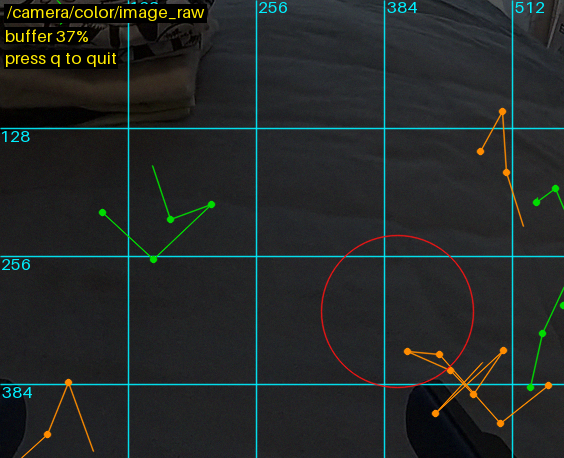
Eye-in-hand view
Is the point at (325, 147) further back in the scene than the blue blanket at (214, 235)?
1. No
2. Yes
2. Yes
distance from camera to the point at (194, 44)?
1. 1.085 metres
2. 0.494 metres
2. 0.494 metres
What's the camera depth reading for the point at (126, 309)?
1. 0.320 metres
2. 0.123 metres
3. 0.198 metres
1. 0.320 metres
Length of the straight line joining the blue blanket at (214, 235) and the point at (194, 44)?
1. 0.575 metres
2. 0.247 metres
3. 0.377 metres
2. 0.247 metres
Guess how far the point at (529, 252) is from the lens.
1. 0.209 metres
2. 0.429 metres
2. 0.429 metres
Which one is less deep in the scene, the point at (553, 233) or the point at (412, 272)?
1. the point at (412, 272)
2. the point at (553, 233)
1. the point at (412, 272)
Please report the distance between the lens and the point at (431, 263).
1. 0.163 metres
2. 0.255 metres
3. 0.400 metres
3. 0.400 metres
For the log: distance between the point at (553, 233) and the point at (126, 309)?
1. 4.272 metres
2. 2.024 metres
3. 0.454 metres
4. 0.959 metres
3. 0.454 metres
